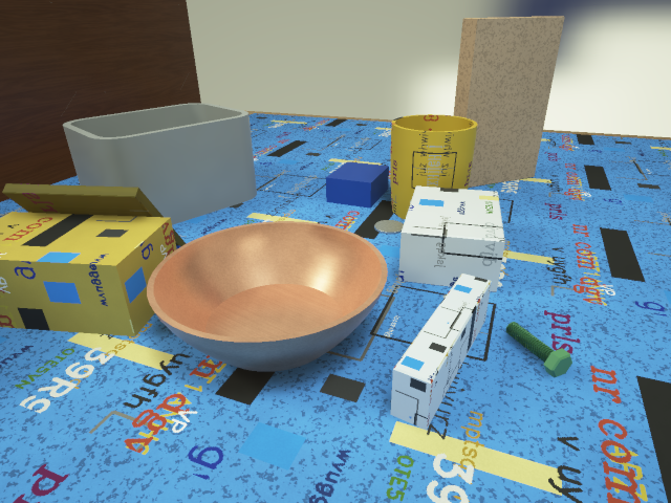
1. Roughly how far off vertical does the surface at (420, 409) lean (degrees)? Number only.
0
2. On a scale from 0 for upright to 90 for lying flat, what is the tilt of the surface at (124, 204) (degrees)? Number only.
37
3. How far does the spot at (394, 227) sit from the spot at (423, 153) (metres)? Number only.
0.064
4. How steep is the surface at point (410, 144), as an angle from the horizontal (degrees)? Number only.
90
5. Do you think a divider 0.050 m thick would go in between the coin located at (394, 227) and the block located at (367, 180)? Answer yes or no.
no
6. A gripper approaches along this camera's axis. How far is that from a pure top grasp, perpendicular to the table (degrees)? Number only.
63
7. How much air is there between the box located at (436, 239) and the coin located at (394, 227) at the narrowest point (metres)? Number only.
0.007
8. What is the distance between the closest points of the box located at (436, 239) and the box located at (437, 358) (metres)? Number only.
0.028
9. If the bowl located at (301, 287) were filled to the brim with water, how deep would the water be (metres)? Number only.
0.034
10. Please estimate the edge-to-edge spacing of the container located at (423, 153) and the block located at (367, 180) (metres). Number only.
0.016
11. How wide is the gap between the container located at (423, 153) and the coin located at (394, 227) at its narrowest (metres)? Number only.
0.010
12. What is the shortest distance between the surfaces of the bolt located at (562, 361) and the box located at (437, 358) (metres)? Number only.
0.013
